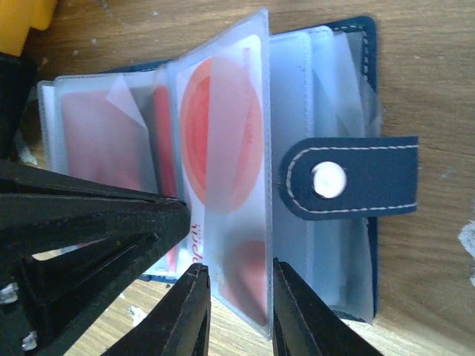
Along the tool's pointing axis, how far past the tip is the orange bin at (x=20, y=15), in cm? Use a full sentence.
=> To be level with the orange bin at (x=20, y=15), the gripper must still advance 7.7 cm.
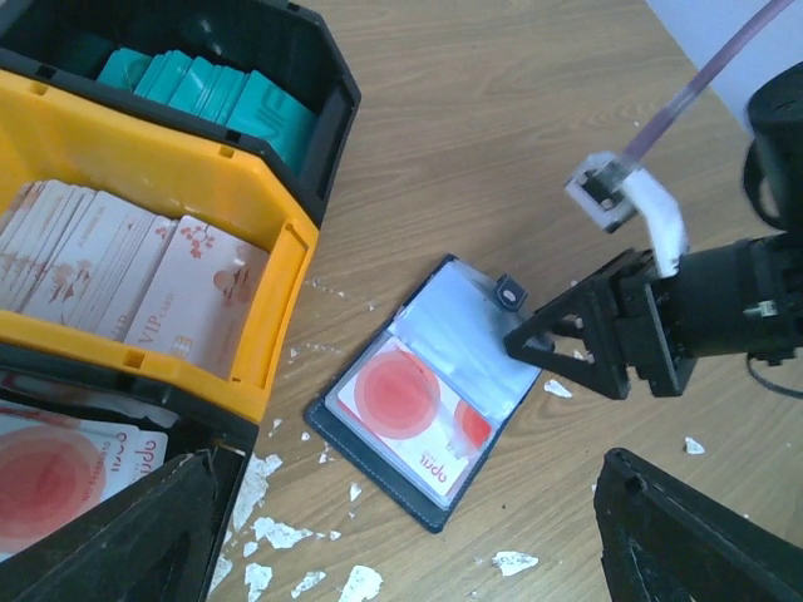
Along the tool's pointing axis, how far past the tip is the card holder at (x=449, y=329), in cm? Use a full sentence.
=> To be level with the card holder at (x=449, y=329), the gripper must still advance 21.3 cm.
